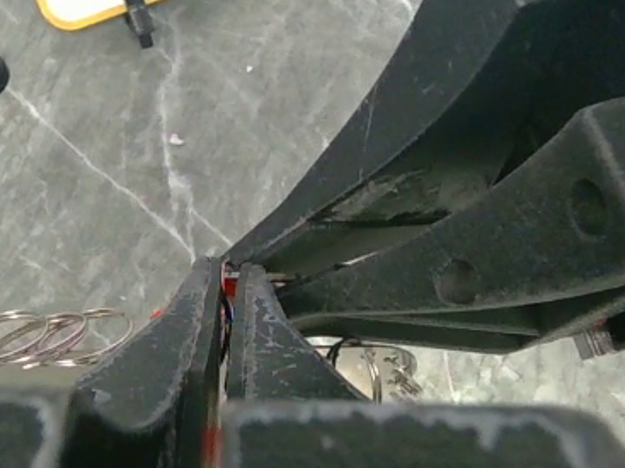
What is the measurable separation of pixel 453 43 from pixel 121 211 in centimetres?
35.7

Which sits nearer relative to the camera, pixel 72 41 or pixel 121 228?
pixel 121 228

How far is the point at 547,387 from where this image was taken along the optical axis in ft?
1.309

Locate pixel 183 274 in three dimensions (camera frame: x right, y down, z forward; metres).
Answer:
(-0.082, 0.026, 0.420)

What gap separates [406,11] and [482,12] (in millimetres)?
421

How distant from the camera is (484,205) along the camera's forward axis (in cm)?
11.2

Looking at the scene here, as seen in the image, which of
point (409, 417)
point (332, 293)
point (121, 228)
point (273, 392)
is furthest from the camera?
point (121, 228)

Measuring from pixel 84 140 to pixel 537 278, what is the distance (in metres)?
0.406

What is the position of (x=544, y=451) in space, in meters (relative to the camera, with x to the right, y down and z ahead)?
(0.011, 0.011, 0.034)

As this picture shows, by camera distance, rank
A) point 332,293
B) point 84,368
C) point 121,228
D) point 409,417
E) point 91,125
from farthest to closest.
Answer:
point 91,125 → point 121,228 → point 84,368 → point 332,293 → point 409,417

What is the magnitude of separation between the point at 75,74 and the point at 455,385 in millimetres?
337

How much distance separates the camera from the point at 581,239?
3.70 inches

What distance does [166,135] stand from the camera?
45.6 cm

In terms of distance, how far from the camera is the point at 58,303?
16.19 inches

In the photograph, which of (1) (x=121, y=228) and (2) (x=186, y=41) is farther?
(2) (x=186, y=41)

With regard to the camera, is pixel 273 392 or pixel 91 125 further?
pixel 91 125

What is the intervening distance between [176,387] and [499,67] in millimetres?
71

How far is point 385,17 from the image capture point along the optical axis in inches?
19.52

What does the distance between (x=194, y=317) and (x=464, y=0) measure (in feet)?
0.217

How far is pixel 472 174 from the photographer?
15.1 cm

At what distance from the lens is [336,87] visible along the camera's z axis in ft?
1.551

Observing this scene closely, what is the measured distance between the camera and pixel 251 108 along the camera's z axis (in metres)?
0.465

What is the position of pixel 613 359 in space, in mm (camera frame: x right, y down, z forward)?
(176, 73, 406)
